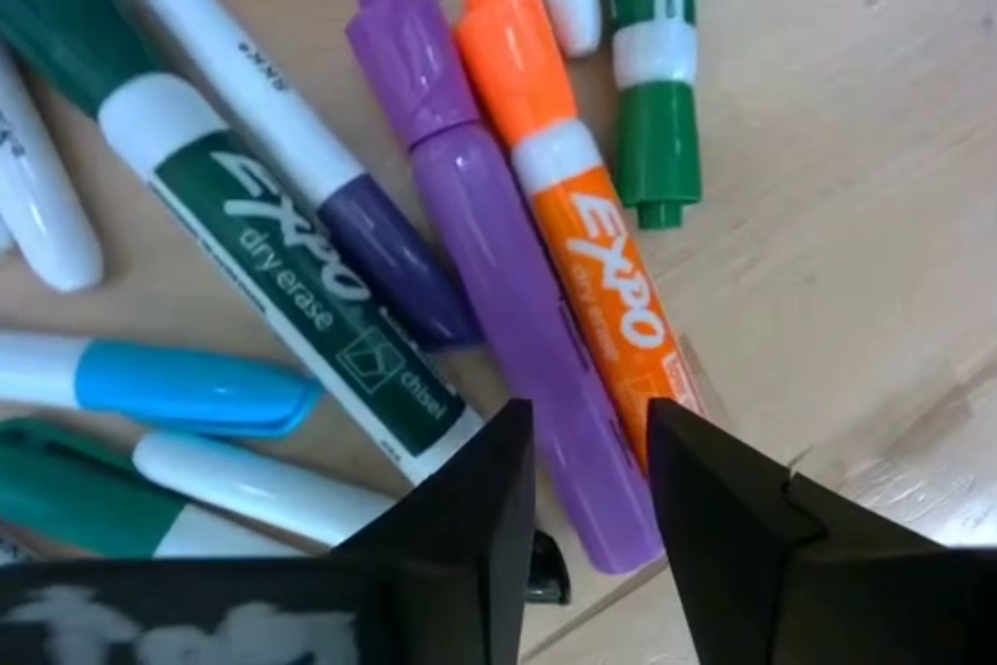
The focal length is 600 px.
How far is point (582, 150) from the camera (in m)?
0.11
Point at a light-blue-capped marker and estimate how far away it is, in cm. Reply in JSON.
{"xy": [191, 390], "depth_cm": 10.4}
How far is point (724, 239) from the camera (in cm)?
14.0
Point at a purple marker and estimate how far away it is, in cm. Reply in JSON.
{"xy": [399, 34], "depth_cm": 10.4}
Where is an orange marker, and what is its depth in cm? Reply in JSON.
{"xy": [503, 30], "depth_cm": 10.7}
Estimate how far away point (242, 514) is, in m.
0.11
